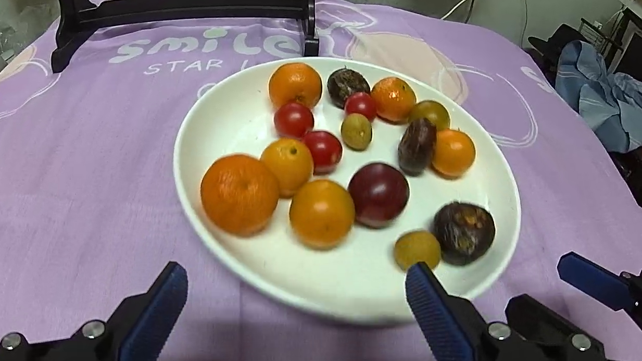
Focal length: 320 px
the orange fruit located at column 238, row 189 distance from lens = 168 millimeters.
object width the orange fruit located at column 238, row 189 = 43 millimeters.
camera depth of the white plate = 174 millimeters.
